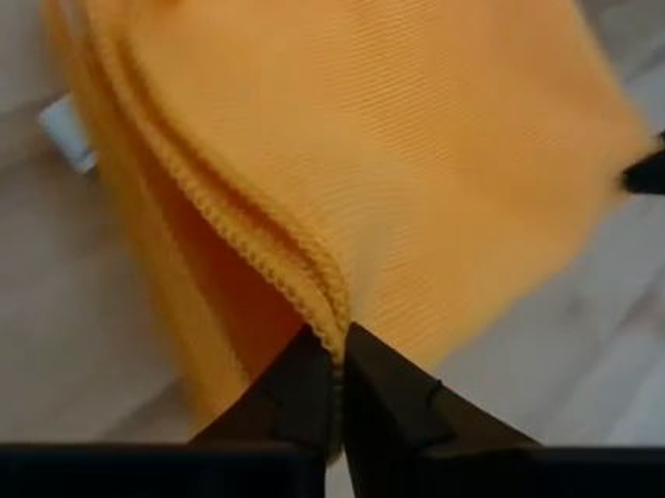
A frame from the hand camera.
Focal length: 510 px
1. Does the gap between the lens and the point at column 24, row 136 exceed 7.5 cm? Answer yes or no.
Yes
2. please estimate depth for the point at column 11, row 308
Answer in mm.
The camera is 132 mm from the point at column 11, row 308.
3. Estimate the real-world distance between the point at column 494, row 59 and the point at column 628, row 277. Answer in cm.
The distance is about 22.0 cm.
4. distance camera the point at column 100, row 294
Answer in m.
The camera is 0.148 m from the point at column 100, row 294.
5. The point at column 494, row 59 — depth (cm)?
Around 25.7 cm.
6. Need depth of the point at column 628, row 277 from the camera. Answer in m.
That's 0.386 m.
